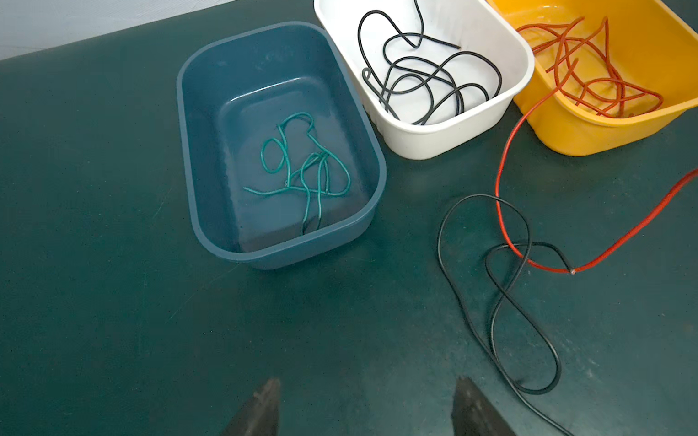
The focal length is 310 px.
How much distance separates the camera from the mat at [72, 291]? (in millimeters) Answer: 308
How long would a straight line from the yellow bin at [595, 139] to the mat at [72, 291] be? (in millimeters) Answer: 521
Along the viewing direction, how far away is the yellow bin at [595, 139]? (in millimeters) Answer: 281
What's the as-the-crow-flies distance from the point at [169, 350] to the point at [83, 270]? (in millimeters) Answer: 128
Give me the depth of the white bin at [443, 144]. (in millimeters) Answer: 303
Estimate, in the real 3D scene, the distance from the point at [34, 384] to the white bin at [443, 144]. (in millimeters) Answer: 420
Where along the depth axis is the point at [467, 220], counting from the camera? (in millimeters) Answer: 299
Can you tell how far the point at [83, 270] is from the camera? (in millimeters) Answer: 316
